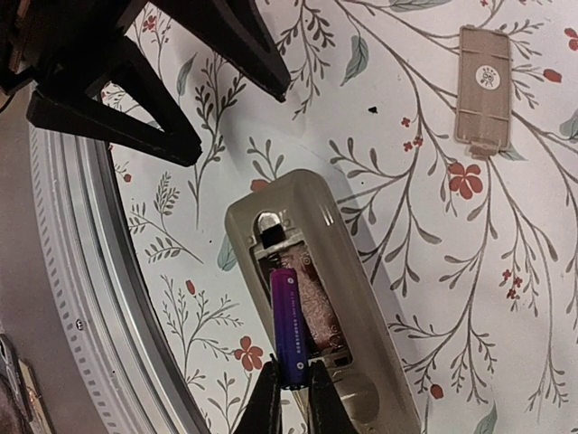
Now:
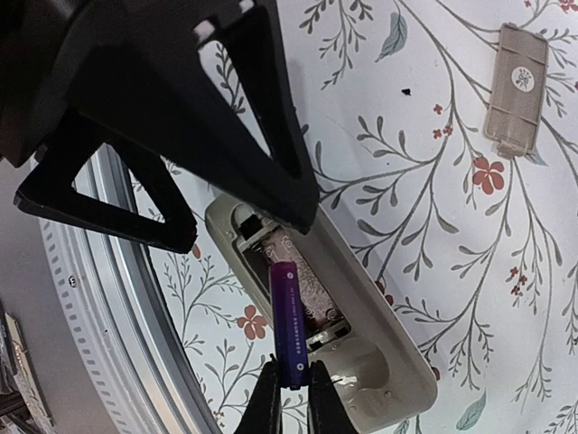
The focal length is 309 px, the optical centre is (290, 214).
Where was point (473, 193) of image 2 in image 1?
[452, 200]
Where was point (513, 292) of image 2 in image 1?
[509, 296]
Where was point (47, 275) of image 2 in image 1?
[56, 320]
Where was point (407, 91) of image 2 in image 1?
[374, 109]
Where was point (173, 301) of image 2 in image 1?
[173, 338]
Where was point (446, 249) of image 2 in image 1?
[431, 260]
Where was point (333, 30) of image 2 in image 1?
[299, 61]
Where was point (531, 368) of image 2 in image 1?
[541, 374]
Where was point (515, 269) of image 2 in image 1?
[507, 272]
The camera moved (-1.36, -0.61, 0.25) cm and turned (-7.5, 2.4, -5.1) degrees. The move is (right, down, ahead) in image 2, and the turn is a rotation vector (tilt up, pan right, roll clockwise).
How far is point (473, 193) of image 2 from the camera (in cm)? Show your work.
In image 1: (452, 200)
Lens distortion: too large to triangulate
Depth: about 11.0 cm
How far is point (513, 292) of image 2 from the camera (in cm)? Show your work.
In image 1: (509, 296)
Lens distortion: too large to triangulate
Depth: about 10.5 cm
